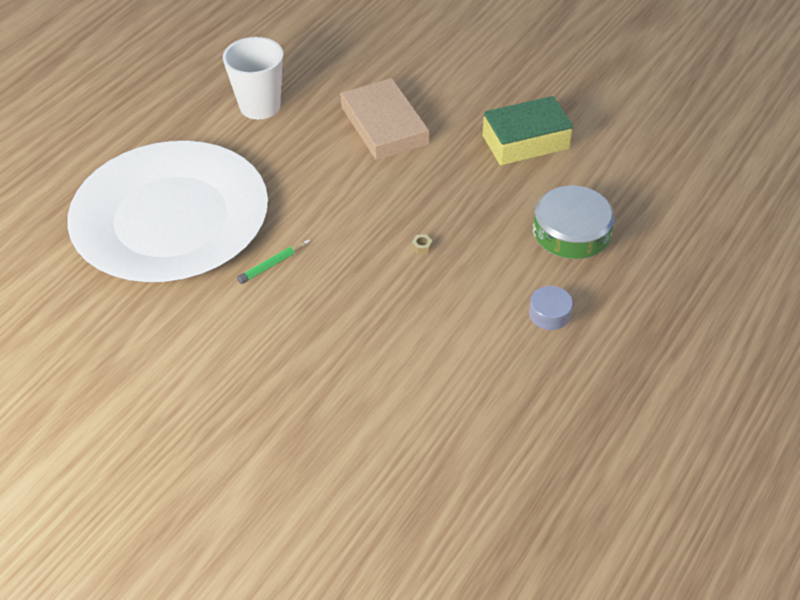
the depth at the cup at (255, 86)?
123.5 centimetres
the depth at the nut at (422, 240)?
114.4 centimetres
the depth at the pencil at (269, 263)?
111.9 centimetres
